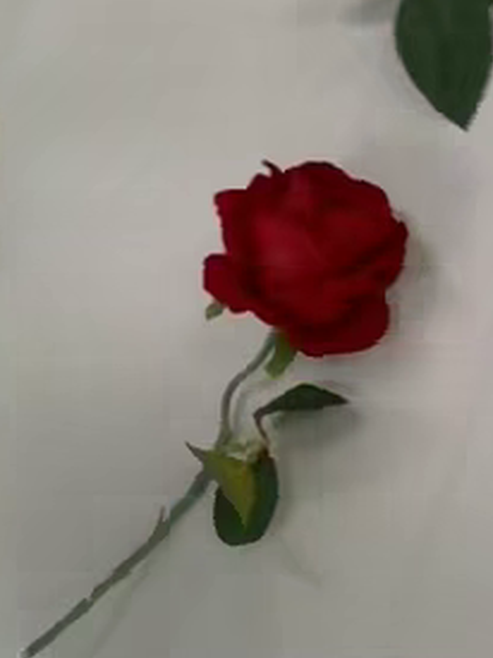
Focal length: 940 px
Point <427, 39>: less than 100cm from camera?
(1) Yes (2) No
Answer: 1
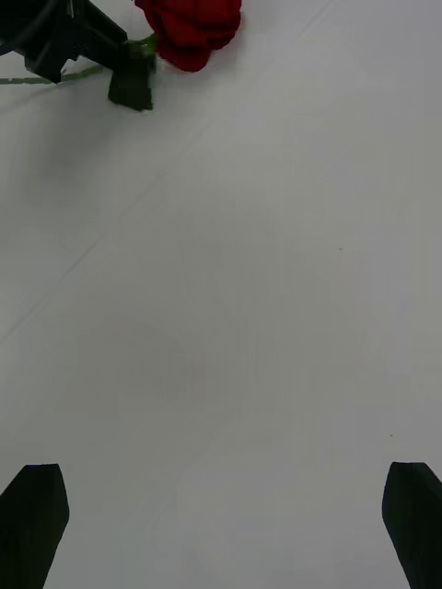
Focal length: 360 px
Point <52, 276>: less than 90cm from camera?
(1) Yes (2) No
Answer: 1
